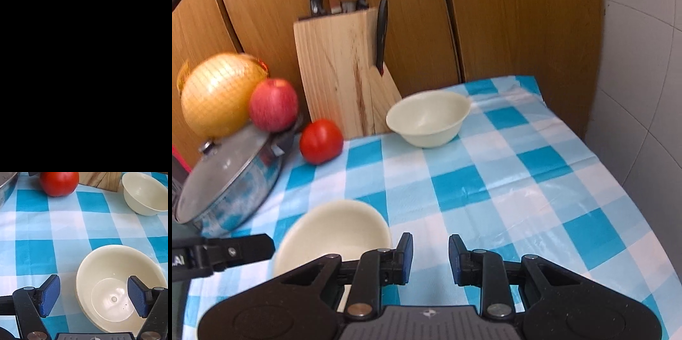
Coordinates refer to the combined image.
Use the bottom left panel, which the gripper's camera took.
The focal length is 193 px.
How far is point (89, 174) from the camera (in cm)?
36.7
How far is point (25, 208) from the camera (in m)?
0.303
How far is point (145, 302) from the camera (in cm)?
10.1
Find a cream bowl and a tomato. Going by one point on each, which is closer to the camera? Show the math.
Cream bowl: pixel (116, 267), depth ≈ 25.2 cm
Tomato: pixel (59, 177), depth ≈ 30.2 cm
Depths: 25.2 < 30.2
Answer: cream bowl
